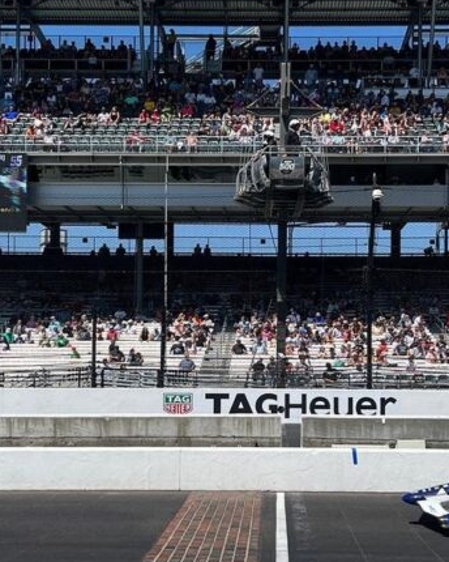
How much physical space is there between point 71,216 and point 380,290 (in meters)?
11.1

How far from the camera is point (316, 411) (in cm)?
2526

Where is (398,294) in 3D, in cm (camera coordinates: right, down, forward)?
(560, 44, 3262)

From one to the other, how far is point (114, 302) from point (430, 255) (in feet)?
37.2

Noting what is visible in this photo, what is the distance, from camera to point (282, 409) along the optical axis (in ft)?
82.8

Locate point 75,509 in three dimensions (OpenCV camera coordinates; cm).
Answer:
(-205, 313, 1406)

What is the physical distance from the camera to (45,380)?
88.9 feet

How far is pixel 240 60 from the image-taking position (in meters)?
40.3

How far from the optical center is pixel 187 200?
110 feet

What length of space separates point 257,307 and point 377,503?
17.4 meters

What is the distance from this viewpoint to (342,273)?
112 ft

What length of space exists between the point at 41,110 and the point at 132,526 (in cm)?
2662

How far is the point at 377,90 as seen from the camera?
37.3m

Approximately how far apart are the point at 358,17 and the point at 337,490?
98.2ft

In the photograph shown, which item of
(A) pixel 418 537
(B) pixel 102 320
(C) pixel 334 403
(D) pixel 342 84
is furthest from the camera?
(D) pixel 342 84

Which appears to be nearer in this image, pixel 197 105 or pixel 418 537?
pixel 418 537

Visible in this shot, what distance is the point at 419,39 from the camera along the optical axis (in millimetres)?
39674

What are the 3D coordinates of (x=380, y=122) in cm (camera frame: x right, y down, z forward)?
(527, -535, 3445)

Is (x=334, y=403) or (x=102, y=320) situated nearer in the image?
(x=334, y=403)

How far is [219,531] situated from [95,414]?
12856mm

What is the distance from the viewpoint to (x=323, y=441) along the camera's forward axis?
2271 centimetres

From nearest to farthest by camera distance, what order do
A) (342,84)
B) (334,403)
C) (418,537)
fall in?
(418,537) → (334,403) → (342,84)

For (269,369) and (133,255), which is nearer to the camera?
(269,369)
